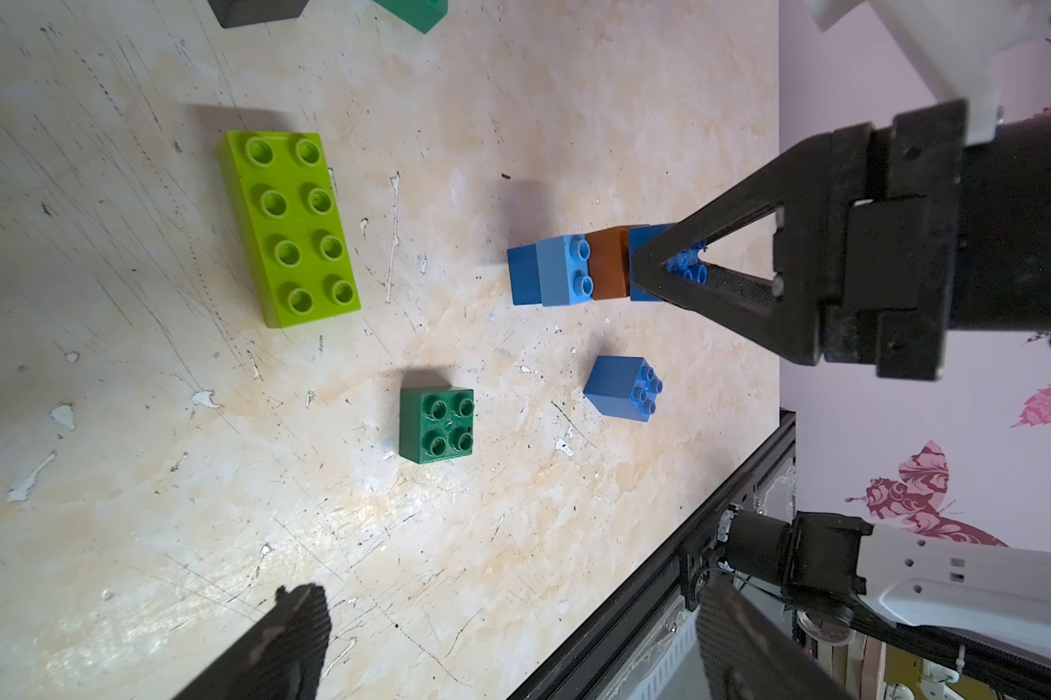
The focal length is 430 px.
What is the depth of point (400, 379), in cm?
21.1
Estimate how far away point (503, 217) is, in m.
0.25
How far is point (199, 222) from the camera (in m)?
0.15
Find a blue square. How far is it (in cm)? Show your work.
Location: (624, 396)
Edge pixels: (618, 417), (628, 357)
Apparent span = sqrt((628 - 618)^2 + (417 - 357)^2) = 61 px
Physical span: about 4.1 cm
Depth = focal length * physical span / apparent span = 430 * 4.1 / 61 = 28.9 cm
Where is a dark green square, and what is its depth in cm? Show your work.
Location: (436, 423)
Edge pixels: (399, 425), (473, 426)
Apparent span = sqrt((473 - 399)^2 + (426 - 425)^2) = 74 px
Physical span: about 3.6 cm
Depth = focal length * physical span / apparent span = 430 * 3.6 / 74 = 20.9 cm
